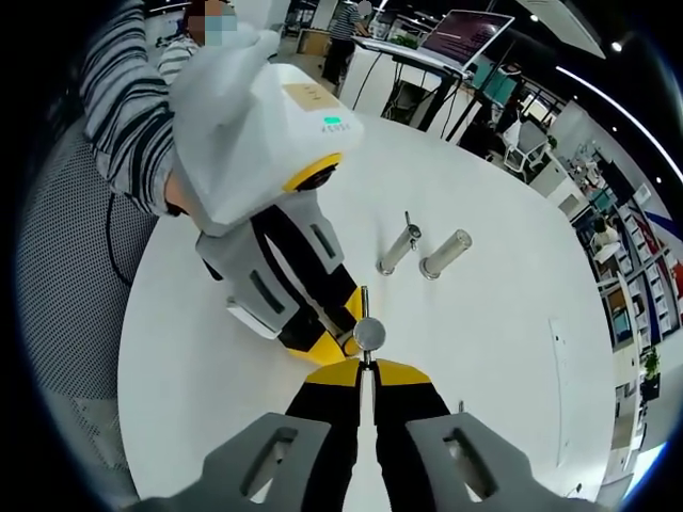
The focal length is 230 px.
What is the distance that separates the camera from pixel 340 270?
15.5cm

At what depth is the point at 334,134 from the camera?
0.07m

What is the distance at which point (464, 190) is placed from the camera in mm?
361

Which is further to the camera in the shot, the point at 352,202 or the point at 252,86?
the point at 352,202

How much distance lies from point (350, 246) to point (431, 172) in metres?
0.23

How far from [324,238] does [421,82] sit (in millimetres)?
1991

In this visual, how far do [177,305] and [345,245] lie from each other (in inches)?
6.69

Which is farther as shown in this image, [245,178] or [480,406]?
[480,406]

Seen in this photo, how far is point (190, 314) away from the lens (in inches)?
5.79

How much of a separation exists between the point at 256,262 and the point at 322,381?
0.07 m

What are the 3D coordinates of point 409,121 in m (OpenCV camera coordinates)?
(0.594, -1.537, 2.091)

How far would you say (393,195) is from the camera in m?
0.29

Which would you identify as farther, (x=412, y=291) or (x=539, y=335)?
(x=539, y=335)

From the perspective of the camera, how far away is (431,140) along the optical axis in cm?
43.5

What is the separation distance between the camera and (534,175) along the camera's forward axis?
243.1cm

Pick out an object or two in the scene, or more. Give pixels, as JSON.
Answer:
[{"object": "striped sleeve", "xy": [129, 96]}]

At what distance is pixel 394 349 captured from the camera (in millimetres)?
185

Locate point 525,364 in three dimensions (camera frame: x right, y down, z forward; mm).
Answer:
(227, 138, 214)
